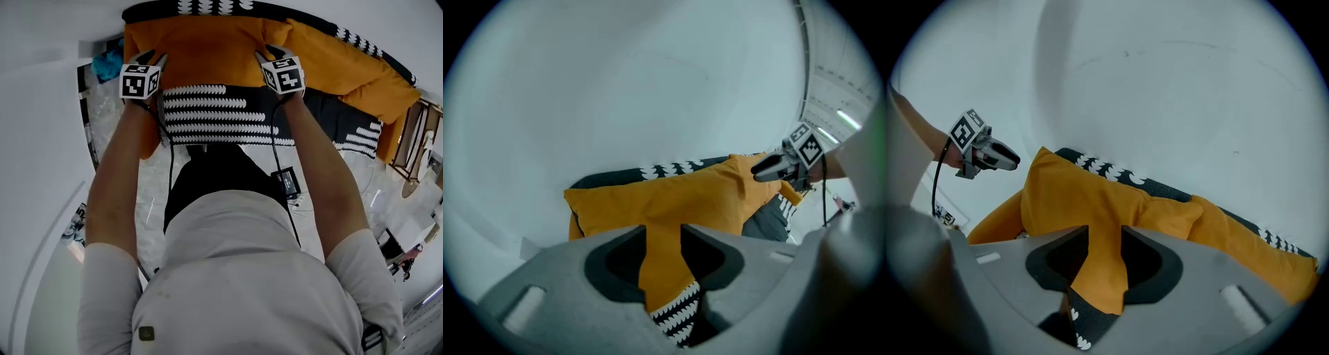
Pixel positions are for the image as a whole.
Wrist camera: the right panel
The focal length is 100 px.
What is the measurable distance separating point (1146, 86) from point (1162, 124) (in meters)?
0.083

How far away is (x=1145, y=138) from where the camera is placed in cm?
21.9

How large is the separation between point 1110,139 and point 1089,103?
4.63 inches

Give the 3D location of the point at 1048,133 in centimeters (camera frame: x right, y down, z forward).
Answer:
(-29.5, -22.1, 46.1)

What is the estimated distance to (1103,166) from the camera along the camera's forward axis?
317mm

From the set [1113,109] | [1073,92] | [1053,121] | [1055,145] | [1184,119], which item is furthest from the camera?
[1055,145]

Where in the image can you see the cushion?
(1072, 194)

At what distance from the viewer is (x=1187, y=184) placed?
203mm

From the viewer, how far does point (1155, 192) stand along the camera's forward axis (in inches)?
9.11

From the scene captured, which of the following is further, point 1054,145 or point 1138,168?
point 1054,145

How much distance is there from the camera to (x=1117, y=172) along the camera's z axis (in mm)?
291

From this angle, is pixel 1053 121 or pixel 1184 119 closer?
pixel 1184 119

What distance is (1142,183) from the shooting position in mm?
253

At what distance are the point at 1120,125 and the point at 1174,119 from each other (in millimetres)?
121

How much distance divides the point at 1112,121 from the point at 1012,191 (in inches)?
45.05

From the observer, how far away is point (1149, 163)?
243 mm

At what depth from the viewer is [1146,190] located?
0.240m

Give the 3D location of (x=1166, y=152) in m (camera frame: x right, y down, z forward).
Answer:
(0.126, -0.053, 0.204)
